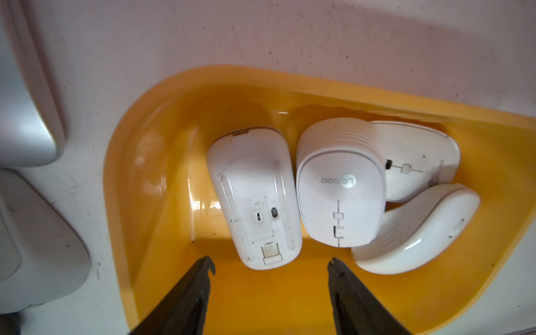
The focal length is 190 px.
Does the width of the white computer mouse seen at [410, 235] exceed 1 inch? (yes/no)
Yes
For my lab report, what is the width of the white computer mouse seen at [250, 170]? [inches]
2.0
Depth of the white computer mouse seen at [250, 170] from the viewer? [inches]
4.6
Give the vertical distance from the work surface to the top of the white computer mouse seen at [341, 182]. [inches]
1.7
